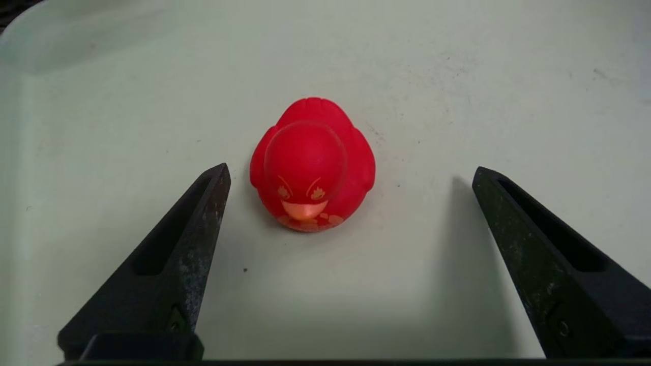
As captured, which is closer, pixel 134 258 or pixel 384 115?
pixel 134 258

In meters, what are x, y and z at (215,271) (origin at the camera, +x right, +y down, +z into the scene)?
(-0.041, 0.033, 0.124)

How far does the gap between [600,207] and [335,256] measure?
4.13 inches

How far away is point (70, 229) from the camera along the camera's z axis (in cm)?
13.4

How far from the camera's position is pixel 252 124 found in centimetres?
15.3

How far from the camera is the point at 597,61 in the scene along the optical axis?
15.8 cm

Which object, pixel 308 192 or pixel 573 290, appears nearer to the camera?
pixel 573 290

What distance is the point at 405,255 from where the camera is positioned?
122 mm

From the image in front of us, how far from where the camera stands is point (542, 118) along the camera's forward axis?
0.146 m

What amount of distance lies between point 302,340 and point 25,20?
0.220 metres

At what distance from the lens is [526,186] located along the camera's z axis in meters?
0.132

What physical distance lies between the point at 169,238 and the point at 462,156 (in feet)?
0.381

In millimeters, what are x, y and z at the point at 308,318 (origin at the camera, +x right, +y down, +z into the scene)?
(-6, 47, 115)

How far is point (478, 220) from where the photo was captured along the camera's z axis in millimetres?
127

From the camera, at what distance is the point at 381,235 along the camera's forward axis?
0.126 meters

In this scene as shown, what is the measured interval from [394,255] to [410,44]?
0.112 metres

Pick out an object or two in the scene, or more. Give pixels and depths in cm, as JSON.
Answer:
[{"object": "tiny red duck-like toy", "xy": [313, 165], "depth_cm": 9.4}]

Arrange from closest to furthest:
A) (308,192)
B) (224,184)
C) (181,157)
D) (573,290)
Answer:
(573,290) < (308,192) < (224,184) < (181,157)
